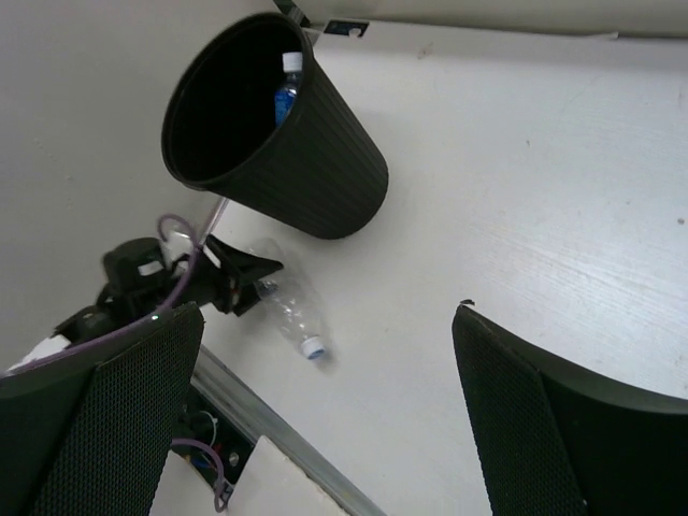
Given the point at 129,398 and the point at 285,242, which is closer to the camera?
the point at 129,398

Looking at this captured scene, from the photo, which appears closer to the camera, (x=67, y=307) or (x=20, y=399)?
(x=20, y=399)

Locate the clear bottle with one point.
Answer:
(290, 317)

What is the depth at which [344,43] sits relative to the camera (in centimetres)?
82.8

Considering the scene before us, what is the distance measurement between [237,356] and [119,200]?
36.8cm

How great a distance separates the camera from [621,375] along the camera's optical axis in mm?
454

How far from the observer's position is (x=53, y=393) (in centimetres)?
7.4

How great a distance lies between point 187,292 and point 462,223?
0.387m

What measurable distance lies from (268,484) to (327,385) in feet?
0.572

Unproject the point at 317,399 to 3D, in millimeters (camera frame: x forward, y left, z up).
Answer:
(635, 40, -203)

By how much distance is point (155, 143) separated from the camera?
0.795 meters

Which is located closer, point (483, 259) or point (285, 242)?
point (483, 259)

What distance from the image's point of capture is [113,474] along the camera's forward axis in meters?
0.093

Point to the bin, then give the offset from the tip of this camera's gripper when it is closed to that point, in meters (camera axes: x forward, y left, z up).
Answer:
[312,161], offset (0.362, 0.033, 0.141)

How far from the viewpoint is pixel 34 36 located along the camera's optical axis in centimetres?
60.3

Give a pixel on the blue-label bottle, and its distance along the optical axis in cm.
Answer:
[285,91], 54.9 cm

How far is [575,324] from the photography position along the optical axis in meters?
0.490

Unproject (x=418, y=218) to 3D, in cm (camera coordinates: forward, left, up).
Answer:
(63.6, -11.2, 6.9)

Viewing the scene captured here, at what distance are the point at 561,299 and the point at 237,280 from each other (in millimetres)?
425

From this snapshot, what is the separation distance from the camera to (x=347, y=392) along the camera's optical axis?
61.3 centimetres
